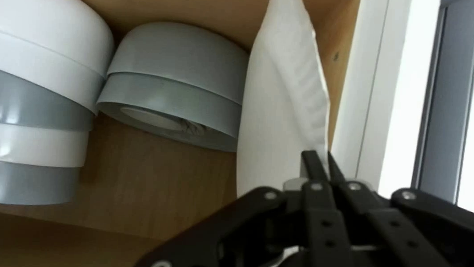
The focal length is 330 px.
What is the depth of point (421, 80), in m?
0.178
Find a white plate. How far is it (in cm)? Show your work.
Position in the image: (2, 142)
Opposite edges: (24, 163), (28, 127)
Size in pixels = sqrt((28 - 24)^2 + (163 - 127)^2) = 36 px
Real size: about 3.2 cm
Depth = focal length * real size / size in pixels = 330 * 3.2 / 36 = 29.3 cm
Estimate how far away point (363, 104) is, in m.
0.196
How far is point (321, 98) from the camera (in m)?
0.164
